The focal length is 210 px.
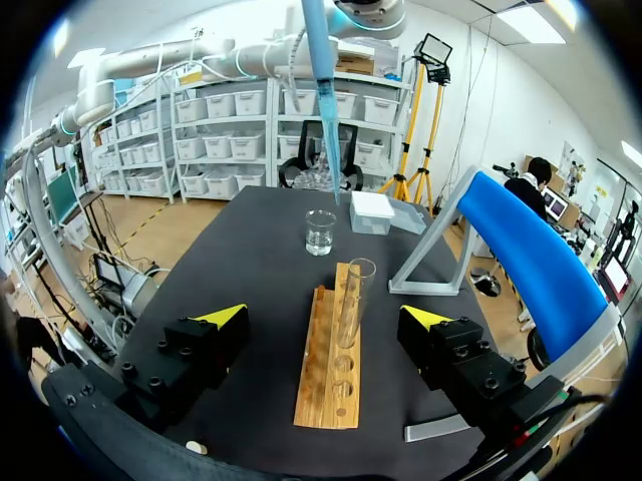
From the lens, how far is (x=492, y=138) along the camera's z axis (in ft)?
6.060

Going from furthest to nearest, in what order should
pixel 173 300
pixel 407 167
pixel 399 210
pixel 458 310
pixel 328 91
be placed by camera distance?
pixel 407 167 > pixel 399 210 > pixel 458 310 > pixel 173 300 > pixel 328 91

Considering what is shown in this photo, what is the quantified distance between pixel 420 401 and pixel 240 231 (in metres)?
0.533

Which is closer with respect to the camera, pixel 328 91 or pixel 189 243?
pixel 328 91

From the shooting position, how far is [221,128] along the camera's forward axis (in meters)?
2.003

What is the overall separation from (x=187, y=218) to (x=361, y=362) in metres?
2.194

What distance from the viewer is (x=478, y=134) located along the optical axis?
6.110 ft

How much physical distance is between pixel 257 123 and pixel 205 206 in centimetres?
106.5

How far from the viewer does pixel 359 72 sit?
1.408 m

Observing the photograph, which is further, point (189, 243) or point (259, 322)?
point (189, 243)

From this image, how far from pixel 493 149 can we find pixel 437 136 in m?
0.883

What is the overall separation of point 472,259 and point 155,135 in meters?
3.911

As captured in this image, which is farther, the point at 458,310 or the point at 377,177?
the point at 377,177

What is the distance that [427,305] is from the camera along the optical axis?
1.211 feet

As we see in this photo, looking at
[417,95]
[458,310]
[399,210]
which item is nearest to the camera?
[458,310]

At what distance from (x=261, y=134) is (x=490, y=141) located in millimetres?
2684

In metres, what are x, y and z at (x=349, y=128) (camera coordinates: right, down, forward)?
(0.186, -0.809, 1.478)

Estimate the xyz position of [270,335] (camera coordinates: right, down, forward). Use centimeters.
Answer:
(-8.7, 16.1, 30.1)

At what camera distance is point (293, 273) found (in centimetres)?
42.1

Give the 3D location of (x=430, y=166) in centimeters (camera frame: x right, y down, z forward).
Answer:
(123.3, -78.7, 217.0)

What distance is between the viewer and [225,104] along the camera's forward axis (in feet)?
4.985

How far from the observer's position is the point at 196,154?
1805 mm

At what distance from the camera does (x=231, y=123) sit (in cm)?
194.9
